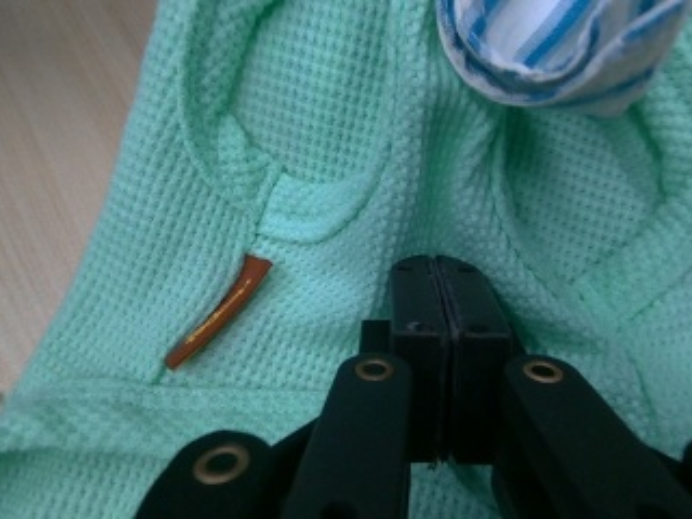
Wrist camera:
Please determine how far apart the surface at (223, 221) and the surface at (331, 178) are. Roughly 26 mm in a straight line.
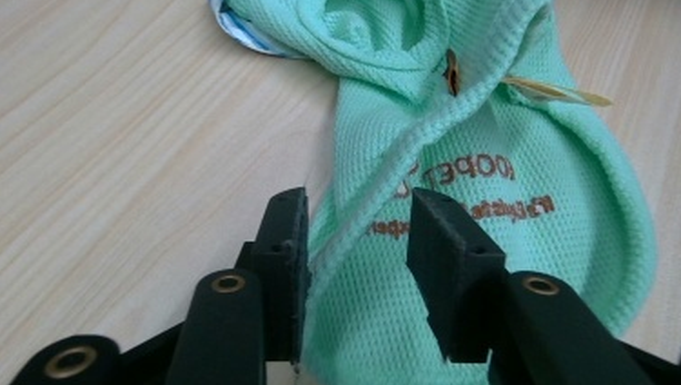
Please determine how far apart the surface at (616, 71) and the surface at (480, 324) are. Roughly 185 mm in a straight line.
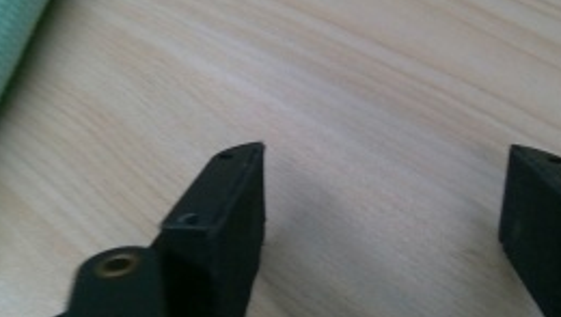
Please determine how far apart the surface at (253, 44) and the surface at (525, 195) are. Roughly 90 mm in a straight line.
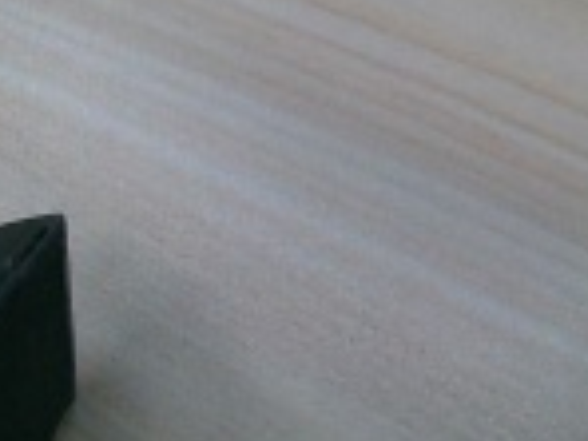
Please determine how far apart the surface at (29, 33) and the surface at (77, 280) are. Roughly 42 mm in a straight line.
